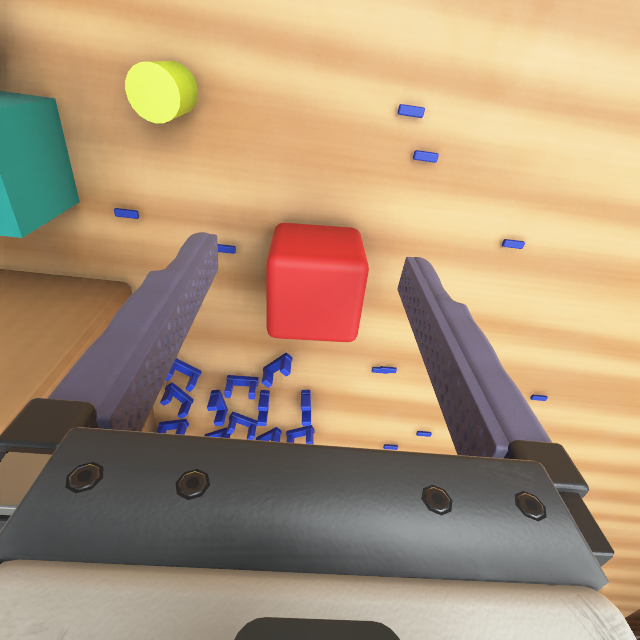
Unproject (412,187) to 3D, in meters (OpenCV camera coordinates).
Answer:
(0.056, -0.080, 0.226)

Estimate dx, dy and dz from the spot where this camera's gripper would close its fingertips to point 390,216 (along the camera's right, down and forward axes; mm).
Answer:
(48, -40, 70)

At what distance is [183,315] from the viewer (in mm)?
120

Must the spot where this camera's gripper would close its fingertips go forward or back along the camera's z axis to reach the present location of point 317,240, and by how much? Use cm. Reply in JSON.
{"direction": "forward", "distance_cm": 4.8}

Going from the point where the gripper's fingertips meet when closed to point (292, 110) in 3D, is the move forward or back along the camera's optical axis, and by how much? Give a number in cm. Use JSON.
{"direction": "forward", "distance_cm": 3.6}

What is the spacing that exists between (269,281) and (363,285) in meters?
0.051

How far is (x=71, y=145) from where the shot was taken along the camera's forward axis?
8.32 inches

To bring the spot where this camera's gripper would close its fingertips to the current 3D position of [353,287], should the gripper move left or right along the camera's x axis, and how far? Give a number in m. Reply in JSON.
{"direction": "right", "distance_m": 0.022}

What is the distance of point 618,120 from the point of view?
0.207 metres

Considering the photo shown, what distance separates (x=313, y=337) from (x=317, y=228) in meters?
0.066

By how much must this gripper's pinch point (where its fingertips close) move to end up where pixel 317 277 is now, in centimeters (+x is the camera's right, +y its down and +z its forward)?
(0.2, 0.3, 3.2)

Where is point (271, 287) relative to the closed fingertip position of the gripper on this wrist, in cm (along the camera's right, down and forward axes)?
(-2.2, 0.8, 3.6)

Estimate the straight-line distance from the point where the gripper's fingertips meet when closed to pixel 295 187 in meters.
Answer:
0.081

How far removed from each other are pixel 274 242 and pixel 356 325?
6.6 cm

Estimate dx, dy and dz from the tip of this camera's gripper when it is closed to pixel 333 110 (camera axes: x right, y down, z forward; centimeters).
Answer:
(1.1, -8.7, 3.6)

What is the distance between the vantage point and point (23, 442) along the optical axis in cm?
6.6

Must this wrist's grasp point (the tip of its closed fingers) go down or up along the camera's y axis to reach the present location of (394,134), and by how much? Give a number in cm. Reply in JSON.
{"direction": "up", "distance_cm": 7.8}

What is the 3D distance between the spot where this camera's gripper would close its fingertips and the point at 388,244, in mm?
98

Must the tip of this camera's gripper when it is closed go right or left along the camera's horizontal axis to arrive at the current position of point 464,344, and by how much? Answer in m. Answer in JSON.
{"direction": "right", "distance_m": 0.047}

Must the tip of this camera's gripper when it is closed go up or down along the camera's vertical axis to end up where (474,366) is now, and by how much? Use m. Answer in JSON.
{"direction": "down", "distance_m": 0.038}
